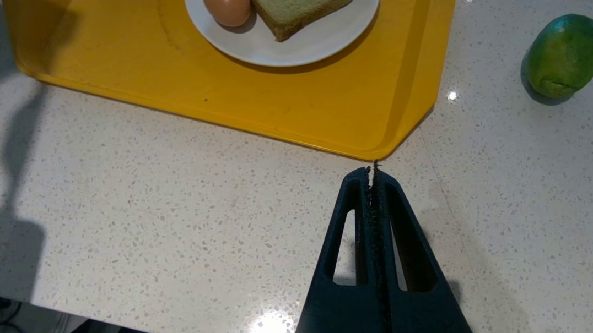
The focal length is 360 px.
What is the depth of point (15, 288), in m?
0.300
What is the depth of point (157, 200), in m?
0.322
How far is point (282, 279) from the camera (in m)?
0.308
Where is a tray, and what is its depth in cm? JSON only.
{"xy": [121, 50], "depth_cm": 35.7}
